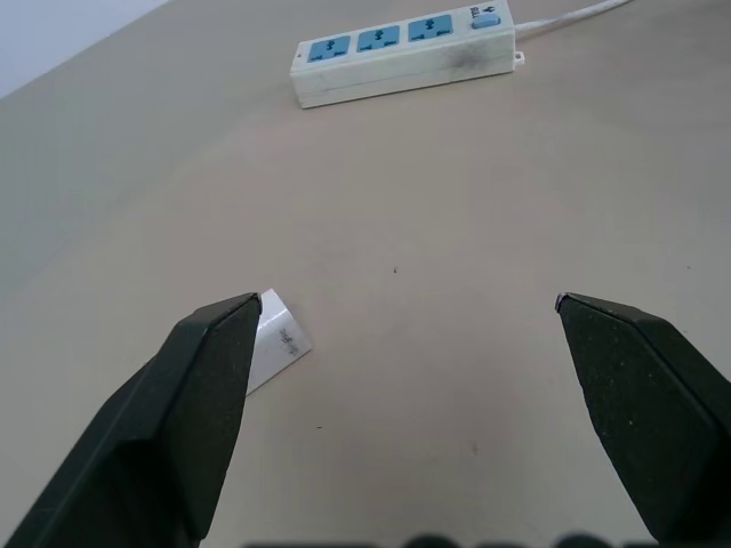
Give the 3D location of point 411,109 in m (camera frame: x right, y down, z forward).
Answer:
(0.036, -0.129, 0.346)

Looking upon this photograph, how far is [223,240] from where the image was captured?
0.982ft

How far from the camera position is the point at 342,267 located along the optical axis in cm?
26.2

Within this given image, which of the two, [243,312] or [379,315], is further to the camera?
[379,315]

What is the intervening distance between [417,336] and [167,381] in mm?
168

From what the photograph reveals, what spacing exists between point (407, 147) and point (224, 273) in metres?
0.15

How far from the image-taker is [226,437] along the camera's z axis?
0.08 m

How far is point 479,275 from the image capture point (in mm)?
237

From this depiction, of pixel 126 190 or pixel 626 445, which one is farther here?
pixel 126 190

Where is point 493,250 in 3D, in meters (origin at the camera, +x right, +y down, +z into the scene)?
(0.070, -0.014, 0.245)

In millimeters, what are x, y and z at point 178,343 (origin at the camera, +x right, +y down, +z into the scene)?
(-30, 11, 71)

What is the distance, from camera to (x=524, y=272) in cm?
23.1

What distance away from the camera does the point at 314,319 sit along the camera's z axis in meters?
0.24

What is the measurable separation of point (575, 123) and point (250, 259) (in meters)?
0.23

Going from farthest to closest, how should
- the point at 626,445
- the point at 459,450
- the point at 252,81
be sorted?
the point at 252,81
the point at 459,450
the point at 626,445

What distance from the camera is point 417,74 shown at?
348mm

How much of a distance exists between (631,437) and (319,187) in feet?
0.87

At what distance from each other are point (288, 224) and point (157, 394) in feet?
0.78

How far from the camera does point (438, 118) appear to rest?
13.02 inches

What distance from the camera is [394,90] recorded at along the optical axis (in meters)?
0.36

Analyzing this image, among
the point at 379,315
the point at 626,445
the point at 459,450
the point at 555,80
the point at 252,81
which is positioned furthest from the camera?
the point at 252,81

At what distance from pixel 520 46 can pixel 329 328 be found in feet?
0.94
